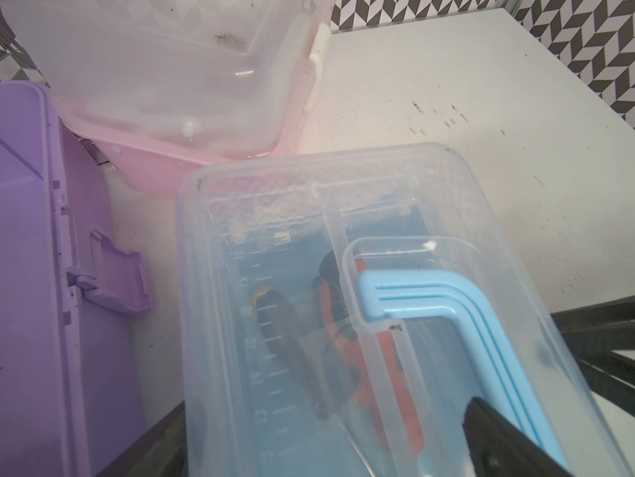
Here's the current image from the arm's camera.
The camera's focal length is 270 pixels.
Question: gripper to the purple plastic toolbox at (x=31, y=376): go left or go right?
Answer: Left

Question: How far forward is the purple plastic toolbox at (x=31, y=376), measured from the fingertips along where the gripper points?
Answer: 2.5in

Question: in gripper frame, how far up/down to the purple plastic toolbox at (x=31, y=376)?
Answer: Down: 2.6in

